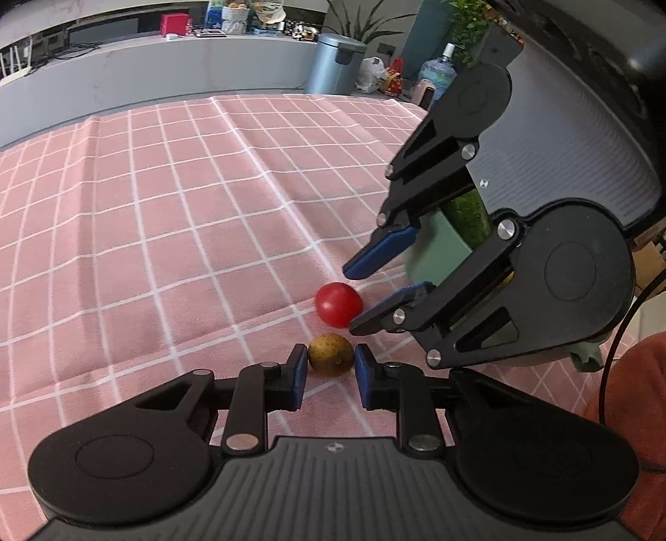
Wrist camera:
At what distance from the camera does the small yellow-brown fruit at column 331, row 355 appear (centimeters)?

15.6 cm

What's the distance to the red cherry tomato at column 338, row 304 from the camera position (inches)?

7.3 in

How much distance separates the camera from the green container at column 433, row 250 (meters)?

0.170 m

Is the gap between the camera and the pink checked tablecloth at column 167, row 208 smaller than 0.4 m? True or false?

true

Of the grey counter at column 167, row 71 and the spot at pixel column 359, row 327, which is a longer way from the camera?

the grey counter at column 167, row 71

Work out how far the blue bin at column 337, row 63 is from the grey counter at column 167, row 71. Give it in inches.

32.7 in

